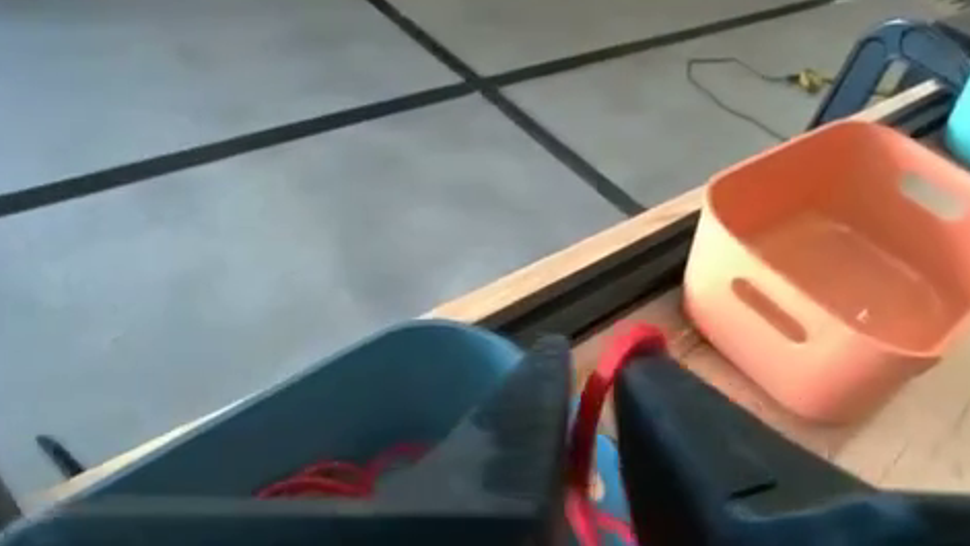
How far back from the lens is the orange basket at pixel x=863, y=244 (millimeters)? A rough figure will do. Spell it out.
three hundred forty-nine millimetres
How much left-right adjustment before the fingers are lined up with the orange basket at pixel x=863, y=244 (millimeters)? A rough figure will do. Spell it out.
one hundred sixty-two millimetres right
